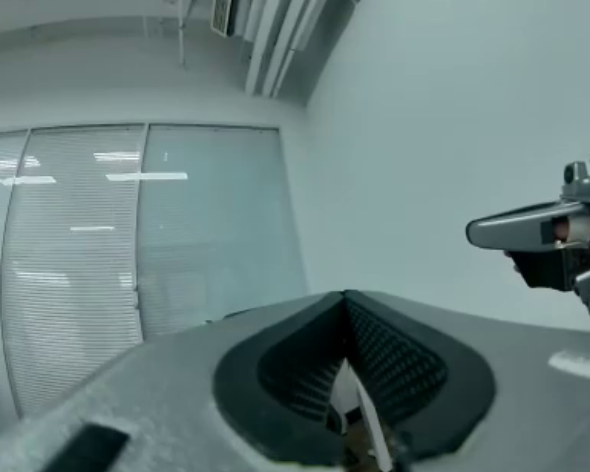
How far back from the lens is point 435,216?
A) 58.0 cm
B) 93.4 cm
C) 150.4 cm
B)
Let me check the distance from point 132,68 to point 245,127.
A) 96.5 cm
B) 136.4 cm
B)
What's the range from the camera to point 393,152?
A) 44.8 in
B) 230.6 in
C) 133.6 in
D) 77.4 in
A)
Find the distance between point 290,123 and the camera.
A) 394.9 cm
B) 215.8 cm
B)
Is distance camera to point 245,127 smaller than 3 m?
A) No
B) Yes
B)
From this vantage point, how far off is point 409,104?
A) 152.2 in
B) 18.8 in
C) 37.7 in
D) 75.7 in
C)
